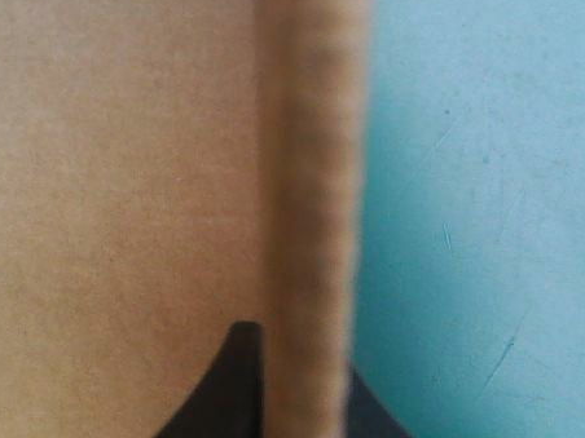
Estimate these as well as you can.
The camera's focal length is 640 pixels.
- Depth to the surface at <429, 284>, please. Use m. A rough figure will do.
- approx. 0.29 m
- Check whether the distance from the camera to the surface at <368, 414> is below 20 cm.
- yes
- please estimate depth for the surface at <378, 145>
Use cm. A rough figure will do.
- approx. 30 cm
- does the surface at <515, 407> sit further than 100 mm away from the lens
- yes
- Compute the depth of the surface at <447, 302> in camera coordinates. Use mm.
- approx. 291 mm
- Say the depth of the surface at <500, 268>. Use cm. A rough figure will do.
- approx. 29 cm
